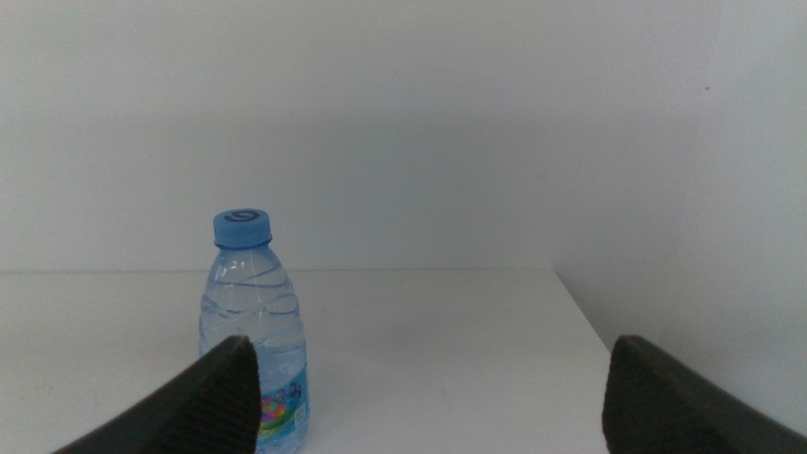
(1) Tell me how much farther the gripper must advance to line up with the bottle at (250,308). (Unit: centimeters)
Solution: That'd be 18.7 centimetres.
(2) Test item: indicate whether the bottle at (250,308) is located left or right of the gripper.
Solution: Left for the bottle at (250,308).
